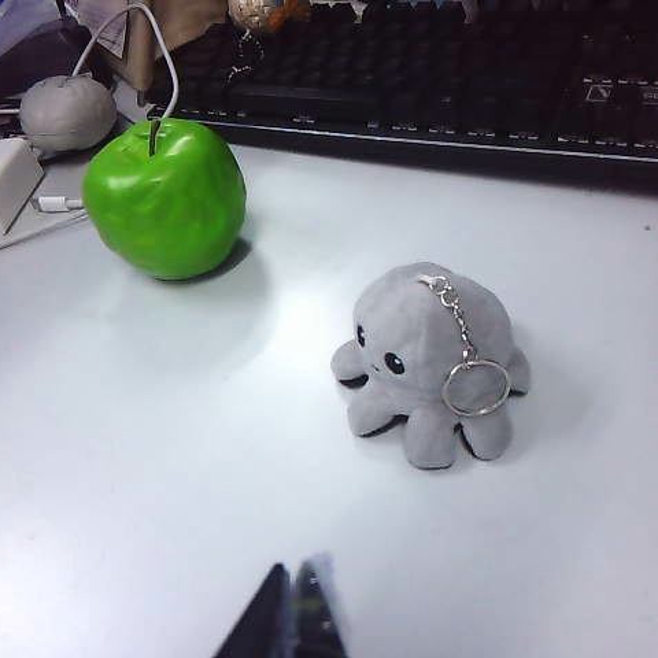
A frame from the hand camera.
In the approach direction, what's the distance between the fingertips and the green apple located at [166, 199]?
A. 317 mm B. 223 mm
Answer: B. 223 mm
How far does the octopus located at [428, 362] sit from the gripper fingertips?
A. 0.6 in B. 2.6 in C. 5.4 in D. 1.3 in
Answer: C. 5.4 in
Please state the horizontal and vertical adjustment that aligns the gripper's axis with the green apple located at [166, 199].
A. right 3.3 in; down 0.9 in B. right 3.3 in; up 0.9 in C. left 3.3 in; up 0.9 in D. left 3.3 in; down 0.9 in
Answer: D. left 3.3 in; down 0.9 in
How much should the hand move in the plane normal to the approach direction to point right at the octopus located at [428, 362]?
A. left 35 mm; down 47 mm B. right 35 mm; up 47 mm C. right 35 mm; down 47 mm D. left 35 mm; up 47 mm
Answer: C. right 35 mm; down 47 mm
